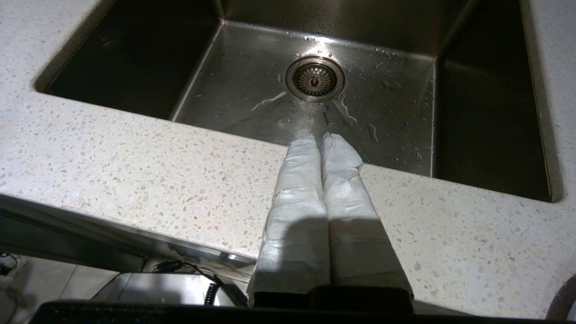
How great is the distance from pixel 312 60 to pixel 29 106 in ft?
1.621

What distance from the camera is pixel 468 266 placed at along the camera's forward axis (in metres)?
0.212

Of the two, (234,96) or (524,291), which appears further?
(234,96)

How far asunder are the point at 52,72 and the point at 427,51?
0.645 metres

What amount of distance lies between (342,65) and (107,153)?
50.2 cm

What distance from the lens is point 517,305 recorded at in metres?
0.198

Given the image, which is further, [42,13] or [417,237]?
[42,13]

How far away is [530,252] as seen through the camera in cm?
21.3

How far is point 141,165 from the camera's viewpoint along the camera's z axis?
0.838 ft

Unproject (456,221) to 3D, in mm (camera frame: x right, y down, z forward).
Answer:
(132, 46, 228)

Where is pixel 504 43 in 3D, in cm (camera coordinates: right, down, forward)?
(29.0, -16.2, 38.7)

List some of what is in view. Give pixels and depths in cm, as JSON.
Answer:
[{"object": "strainer", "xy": [315, 79], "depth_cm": 60.8}]

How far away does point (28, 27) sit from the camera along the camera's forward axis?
32.7 cm

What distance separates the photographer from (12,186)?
0.244 meters

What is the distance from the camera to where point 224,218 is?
0.237m

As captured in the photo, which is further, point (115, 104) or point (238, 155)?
point (115, 104)

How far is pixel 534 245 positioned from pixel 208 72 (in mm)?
597

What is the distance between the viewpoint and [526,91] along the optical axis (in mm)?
319
